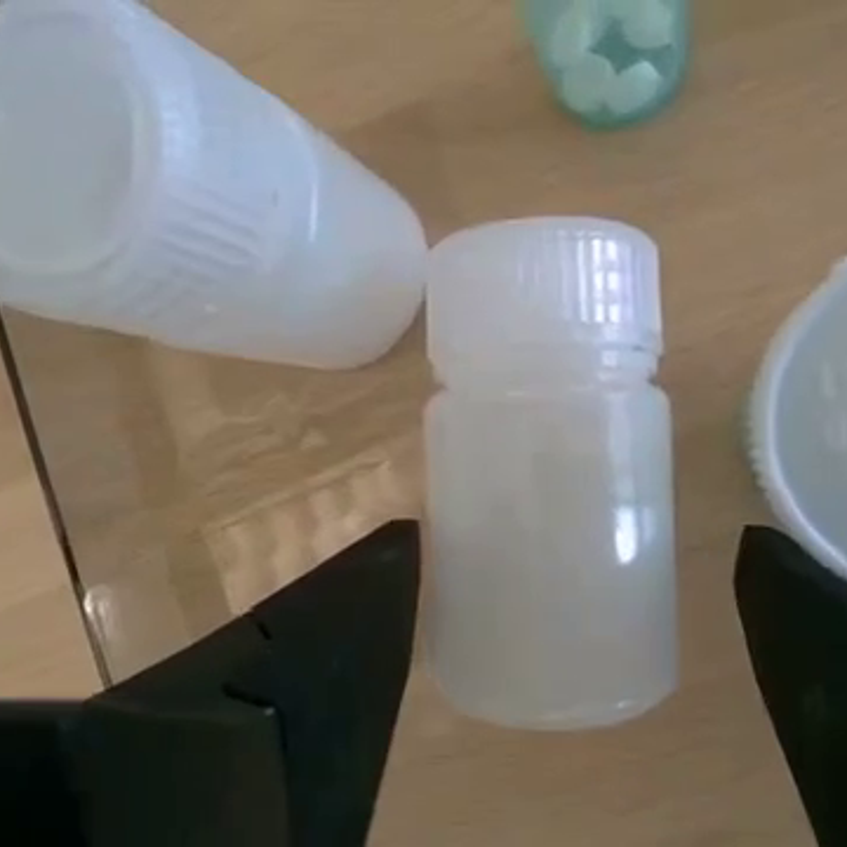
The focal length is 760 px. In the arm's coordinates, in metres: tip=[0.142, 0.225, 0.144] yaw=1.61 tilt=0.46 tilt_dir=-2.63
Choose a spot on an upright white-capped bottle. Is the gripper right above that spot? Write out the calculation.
Upright white-capped bottle: at (544, 471)
Spot straight below the gripper: (583, 563)
Error right in the image: about 0.000 m
Error up in the image: about 0.013 m
Image right, in the arm's axes = (cos(yaw), sin(yaw)) = (cos(1.61), sin(1.61)) = (-0.039, 0.999)
Image up, in the arm's axes = (-sin(yaw), cos(yaw)) = (-0.999, -0.039)
Move = error right * image right + error up * image up = 0.000 * (-0.039, 0.999) + 0.013 * (-0.999, -0.039) = (-0.013, -0.001) m
New position = tip + move = (0.142, 0.225) + (-0.013, -0.001) = (0.129, 0.224) m
Distance to move = sqrt((-0.013)^2 + (-0.001)^2) = 0.013 m
Lined up (within 0.02 m)? 0.013 < 0.02, so yes
